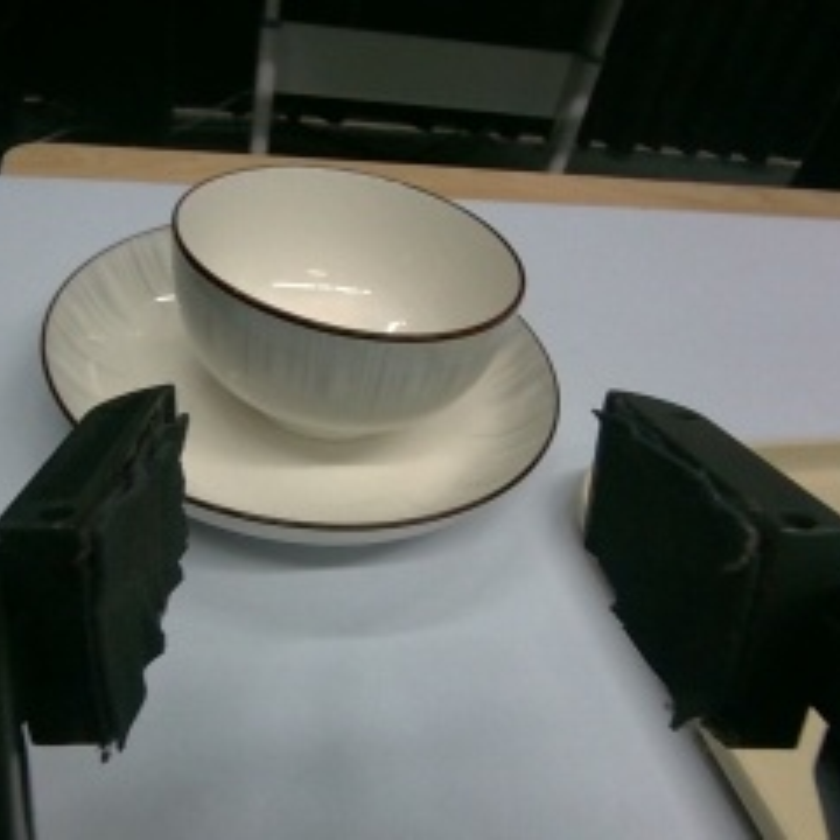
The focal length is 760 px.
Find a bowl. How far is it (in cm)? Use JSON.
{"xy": [348, 281], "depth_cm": 30.4}
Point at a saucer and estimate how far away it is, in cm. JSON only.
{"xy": [278, 484], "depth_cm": 24.7}
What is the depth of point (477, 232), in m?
0.271
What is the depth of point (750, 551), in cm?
7.3
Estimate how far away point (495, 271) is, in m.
0.262
